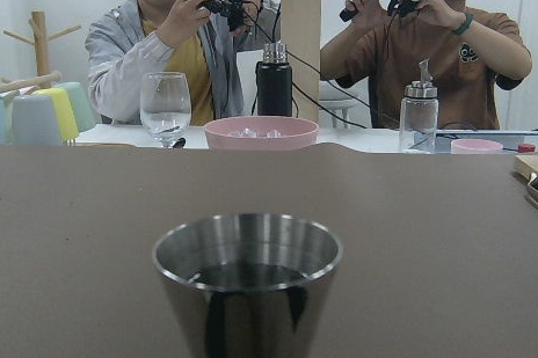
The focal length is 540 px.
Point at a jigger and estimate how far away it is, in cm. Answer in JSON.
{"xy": [257, 269], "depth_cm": 15.5}
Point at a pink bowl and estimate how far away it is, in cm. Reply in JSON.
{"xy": [304, 136], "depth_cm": 85.3}
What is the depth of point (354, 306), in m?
0.33
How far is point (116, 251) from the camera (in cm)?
41.1
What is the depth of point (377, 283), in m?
0.36
